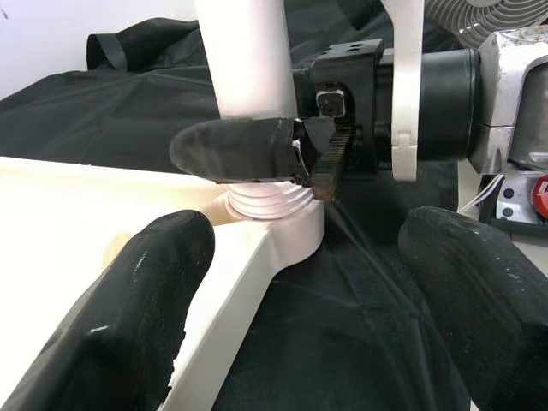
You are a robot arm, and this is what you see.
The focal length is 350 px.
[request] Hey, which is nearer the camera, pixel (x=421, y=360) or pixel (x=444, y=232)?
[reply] Pixel (x=444, y=232)
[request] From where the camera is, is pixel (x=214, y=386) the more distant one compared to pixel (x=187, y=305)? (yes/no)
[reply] Yes
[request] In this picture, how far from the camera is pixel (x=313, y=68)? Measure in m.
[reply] Roughly 0.142 m
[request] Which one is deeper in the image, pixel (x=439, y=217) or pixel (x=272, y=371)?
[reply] Pixel (x=272, y=371)
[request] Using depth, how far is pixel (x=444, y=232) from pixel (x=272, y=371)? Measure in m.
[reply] Roughly 0.120 m
